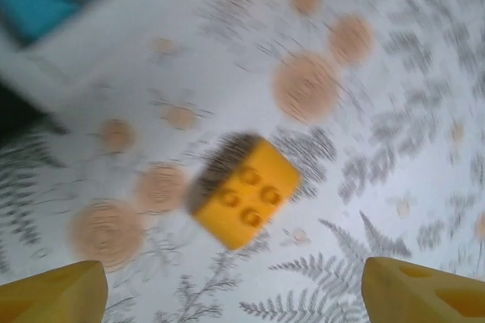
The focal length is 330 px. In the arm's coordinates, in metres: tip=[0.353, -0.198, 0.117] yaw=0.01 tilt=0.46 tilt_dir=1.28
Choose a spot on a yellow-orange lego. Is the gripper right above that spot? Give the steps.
Yellow-orange lego: pixel (265, 179)
Spot straight below the gripper: (210, 216)
Error right in the picture: about 0.030 m
Error up in the picture: about 0.020 m
Picture right, in the arm's axes = (cos(yaw), sin(yaw)) = (cos(0.01), sin(0.01)) = (1.000, 0.010)
Picture up, in the arm's axes = (-sin(yaw), cos(yaw)) = (-0.010, 1.000)
Move = error right * picture right + error up * picture up = 0.030 * (1.000, 0.010) + 0.020 * (-0.010, 1.000) = (0.030, 0.020) m
Target = tip + move = (0.353, -0.198) + (0.030, 0.020) = (0.383, -0.178) m
Length of the move = sqrt(0.030^2 + 0.020^2) = 0.036 m
Lined up (within 0.02 m)? 0.036 >= 0.02, so no
